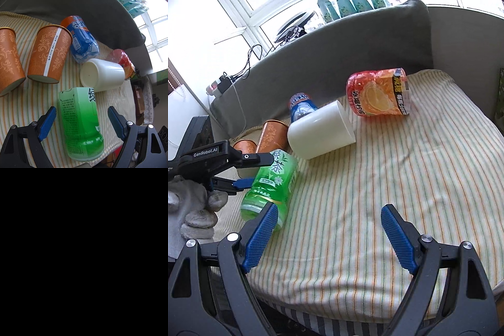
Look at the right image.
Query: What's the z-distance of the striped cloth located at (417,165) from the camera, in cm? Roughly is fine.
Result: 18 cm.
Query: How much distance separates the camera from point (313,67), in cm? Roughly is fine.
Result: 37 cm.
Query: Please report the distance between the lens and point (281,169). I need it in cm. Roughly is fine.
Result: 23 cm.
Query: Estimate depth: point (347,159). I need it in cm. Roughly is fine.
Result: 24 cm.
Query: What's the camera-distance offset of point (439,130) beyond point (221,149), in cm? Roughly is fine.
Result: 6 cm.
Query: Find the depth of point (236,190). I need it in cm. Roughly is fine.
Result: 24 cm.
